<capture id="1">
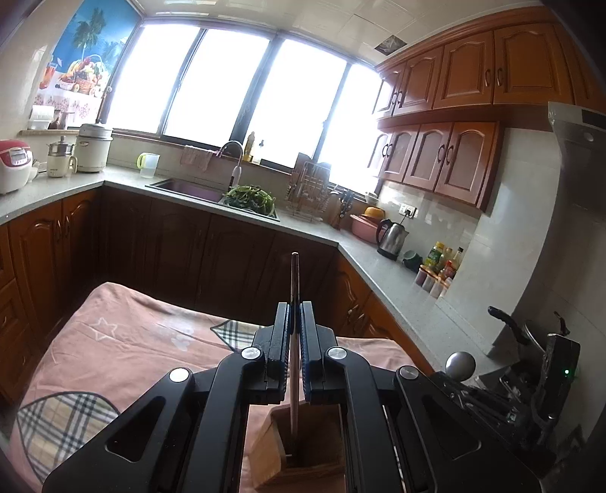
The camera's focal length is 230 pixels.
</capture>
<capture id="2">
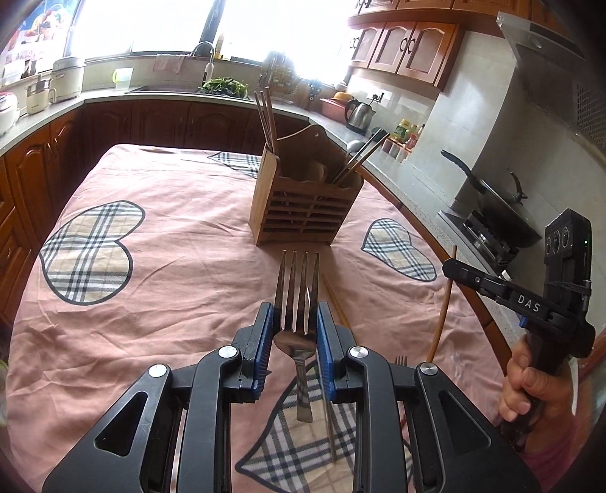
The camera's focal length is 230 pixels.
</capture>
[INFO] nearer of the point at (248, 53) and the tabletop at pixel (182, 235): The tabletop at pixel (182, 235)
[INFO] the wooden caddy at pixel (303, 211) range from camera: 34.1 cm
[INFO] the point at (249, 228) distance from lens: 38.3 cm
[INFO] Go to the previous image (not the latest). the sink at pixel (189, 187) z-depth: 143.8 cm
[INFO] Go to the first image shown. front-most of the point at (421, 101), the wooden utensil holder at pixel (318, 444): The wooden utensil holder at pixel (318, 444)
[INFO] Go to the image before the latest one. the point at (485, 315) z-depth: 62.1 cm
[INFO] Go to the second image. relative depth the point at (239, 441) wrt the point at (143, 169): -26.2 cm
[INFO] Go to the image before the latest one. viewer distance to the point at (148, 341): 34.5 cm
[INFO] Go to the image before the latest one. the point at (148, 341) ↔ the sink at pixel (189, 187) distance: 130.9 cm
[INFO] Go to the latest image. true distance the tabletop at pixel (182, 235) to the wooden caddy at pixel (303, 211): 18.2 cm
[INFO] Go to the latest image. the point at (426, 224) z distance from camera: 58.2 cm
